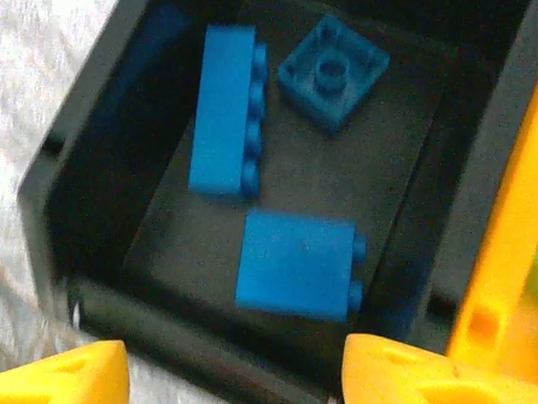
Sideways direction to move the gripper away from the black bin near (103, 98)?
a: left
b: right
b
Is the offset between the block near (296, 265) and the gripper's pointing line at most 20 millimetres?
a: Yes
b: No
b
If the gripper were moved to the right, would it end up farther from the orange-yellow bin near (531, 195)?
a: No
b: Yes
a
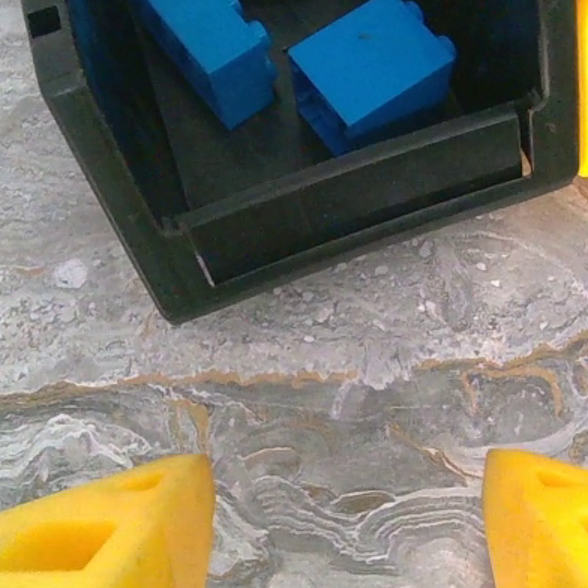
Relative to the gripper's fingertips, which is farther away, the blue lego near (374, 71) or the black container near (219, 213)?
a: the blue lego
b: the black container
a
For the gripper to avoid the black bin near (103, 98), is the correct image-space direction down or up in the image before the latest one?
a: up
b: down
b
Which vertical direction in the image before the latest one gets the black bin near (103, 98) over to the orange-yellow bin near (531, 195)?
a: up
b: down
b
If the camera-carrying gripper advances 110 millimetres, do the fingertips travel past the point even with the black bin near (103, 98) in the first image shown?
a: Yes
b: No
a
